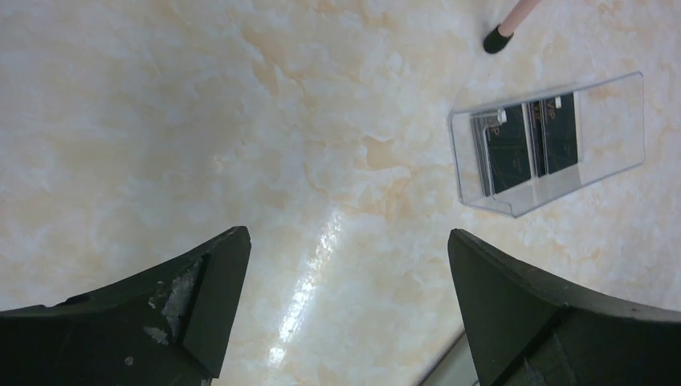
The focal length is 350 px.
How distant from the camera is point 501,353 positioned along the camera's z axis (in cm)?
9.7

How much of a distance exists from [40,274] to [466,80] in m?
0.37

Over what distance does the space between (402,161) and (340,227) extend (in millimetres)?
82

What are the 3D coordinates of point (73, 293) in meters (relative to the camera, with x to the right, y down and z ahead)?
(-0.178, 0.066, 0.223)

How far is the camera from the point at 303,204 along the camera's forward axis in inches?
11.02

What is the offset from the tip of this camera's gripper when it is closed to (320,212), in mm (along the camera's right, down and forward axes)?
(-21, -3, 138)

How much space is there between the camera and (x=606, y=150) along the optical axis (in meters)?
0.43

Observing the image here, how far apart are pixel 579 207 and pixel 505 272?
0.41m

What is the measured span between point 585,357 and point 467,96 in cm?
30.7

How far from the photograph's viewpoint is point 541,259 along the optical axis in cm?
40.7

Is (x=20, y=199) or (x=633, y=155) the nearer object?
(x=20, y=199)

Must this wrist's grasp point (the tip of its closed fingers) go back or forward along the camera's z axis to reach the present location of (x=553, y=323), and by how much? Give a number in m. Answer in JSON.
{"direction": "back", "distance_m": 0.076}

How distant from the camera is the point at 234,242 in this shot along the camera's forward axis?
0.432 ft

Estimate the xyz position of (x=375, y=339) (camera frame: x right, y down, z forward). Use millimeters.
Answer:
(27, 137, 323)

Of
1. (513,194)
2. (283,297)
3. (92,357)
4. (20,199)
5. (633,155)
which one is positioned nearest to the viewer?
(92,357)

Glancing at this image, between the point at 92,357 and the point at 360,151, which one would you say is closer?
the point at 92,357

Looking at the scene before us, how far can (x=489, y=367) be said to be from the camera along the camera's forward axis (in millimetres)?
106

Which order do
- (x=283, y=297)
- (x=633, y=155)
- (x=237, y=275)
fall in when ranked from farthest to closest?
(x=633, y=155)
(x=283, y=297)
(x=237, y=275)

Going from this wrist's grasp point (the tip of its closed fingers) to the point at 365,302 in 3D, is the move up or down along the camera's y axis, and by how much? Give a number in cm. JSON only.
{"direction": "down", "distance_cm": 8.0}

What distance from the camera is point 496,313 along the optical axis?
100 millimetres

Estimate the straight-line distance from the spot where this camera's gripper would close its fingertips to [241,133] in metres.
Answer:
0.14

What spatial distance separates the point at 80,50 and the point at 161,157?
0.08m

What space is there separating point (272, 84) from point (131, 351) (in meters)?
0.22

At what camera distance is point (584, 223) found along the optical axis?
43.3 centimetres

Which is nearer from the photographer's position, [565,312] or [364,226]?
[565,312]

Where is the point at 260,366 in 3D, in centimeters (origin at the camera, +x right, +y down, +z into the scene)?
(-7.0, 14.1, 28.1)

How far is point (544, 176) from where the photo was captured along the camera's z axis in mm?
392
